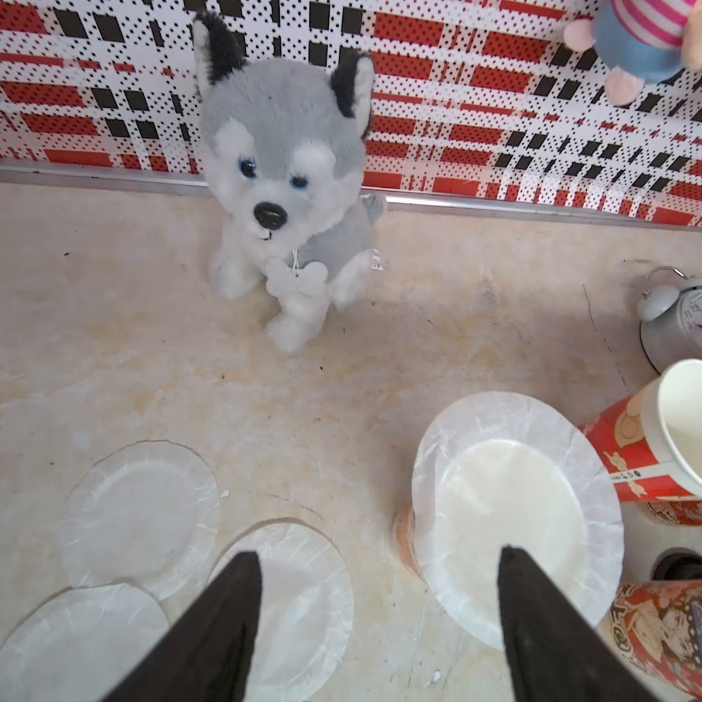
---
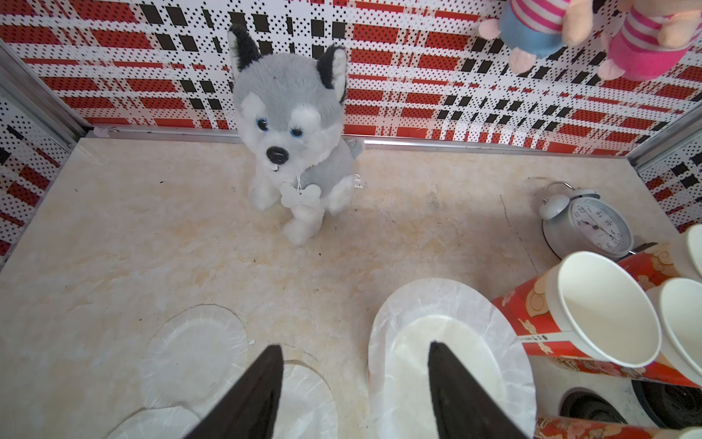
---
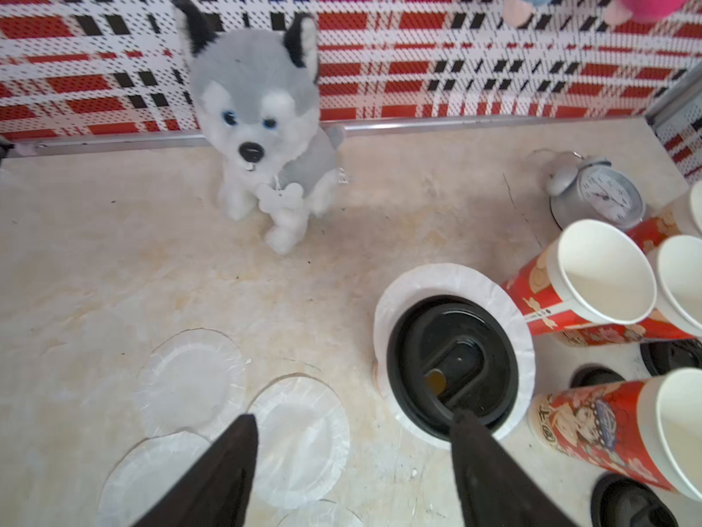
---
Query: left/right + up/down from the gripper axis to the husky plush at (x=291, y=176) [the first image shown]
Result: Just 5.8 centimetres left and 6.4 centimetres up.
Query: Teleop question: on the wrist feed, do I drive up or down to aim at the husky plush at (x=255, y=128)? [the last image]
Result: In the picture, up.
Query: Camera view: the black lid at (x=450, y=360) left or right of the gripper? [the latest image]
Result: Looks like right.
